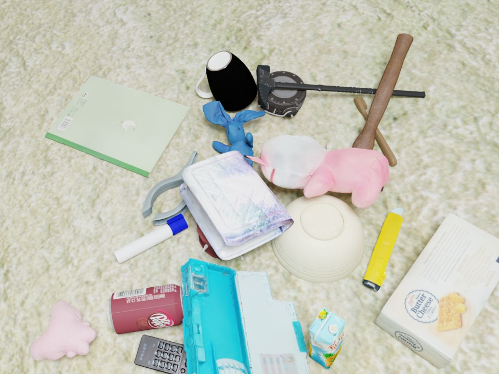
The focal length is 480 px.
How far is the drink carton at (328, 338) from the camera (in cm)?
65.0
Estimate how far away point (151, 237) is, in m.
0.81
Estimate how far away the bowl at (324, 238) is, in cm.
76.4
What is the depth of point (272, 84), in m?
0.90
